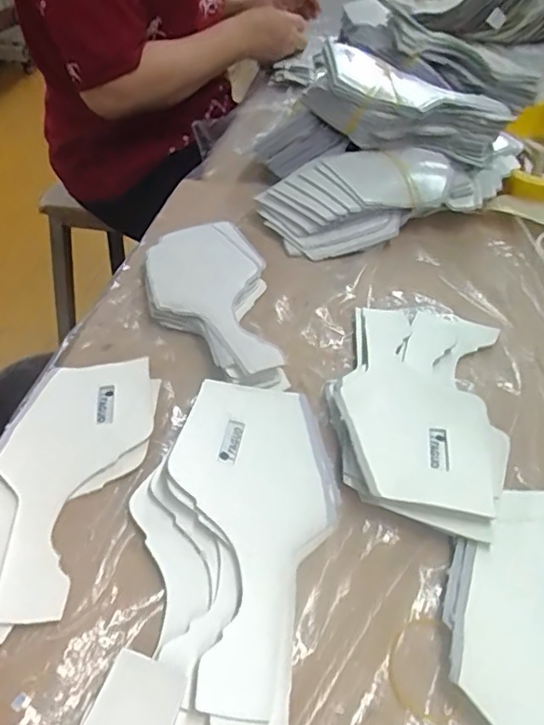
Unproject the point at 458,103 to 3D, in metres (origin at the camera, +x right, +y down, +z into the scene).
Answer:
(0.183, -0.254, 0.568)

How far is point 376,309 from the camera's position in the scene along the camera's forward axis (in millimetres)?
486

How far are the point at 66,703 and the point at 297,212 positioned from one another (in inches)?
16.89

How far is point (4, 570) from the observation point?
1.033 feet

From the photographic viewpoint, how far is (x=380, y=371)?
1.391 ft

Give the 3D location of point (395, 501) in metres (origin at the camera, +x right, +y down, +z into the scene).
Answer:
(0.071, 0.079, 0.336)

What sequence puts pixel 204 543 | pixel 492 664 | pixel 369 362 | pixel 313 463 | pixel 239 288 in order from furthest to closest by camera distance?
pixel 239 288 > pixel 369 362 > pixel 313 463 > pixel 204 543 > pixel 492 664

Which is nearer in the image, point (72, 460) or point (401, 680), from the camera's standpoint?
point (401, 680)

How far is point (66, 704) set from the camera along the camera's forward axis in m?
0.273

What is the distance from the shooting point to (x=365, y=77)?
599mm

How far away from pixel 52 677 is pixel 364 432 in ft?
0.706

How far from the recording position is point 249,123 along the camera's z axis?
0.758m

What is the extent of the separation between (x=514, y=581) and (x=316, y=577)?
0.106 meters

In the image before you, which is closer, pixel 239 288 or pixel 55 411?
pixel 55 411

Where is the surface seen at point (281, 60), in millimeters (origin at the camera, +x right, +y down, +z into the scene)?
(15, -458, 880)

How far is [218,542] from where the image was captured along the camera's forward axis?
32.8 cm

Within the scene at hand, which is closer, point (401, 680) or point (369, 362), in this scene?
point (401, 680)

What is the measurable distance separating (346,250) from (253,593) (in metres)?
0.342

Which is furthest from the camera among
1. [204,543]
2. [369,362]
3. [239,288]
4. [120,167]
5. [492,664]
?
[120,167]

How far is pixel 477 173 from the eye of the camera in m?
0.568

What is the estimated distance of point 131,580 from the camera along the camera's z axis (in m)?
0.317

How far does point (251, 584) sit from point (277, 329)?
0.221m

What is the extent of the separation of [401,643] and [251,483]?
4.60 inches
